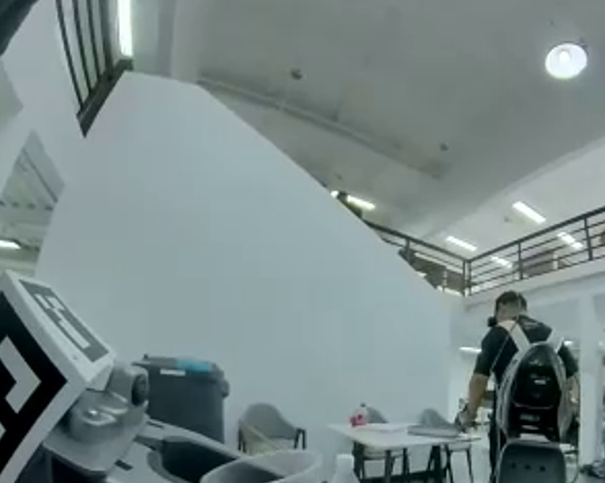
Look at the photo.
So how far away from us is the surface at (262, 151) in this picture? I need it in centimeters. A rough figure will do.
It's about 313 cm away.

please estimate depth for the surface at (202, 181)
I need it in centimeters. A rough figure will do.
About 283 cm from the camera.

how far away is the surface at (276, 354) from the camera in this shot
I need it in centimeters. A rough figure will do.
Roughly 249 cm from the viewpoint.

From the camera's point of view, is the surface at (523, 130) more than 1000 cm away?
No

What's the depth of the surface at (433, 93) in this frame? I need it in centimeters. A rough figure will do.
504 cm or so.

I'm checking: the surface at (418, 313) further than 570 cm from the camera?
No

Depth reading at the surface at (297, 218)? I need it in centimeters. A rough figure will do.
Its depth is about 299 cm.

